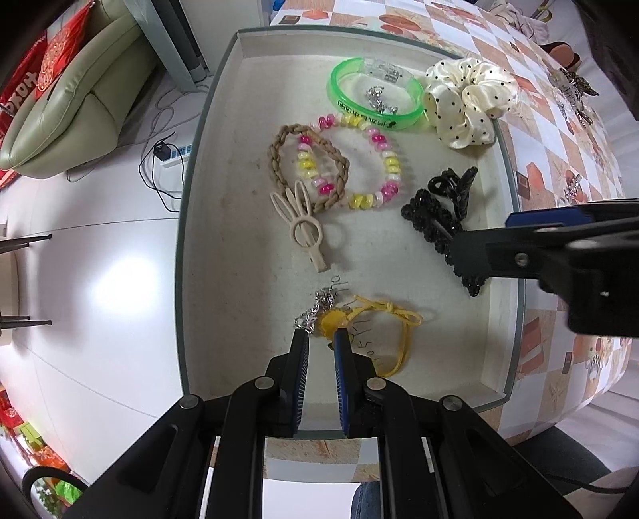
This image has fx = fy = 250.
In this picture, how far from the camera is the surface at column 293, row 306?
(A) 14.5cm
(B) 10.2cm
(A)
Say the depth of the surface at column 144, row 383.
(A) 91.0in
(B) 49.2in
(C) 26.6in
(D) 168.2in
(C)
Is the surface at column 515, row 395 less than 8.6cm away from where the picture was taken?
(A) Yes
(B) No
(B)
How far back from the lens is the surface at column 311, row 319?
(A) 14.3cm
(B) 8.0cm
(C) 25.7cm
(A)
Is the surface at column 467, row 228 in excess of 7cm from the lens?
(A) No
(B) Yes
(B)
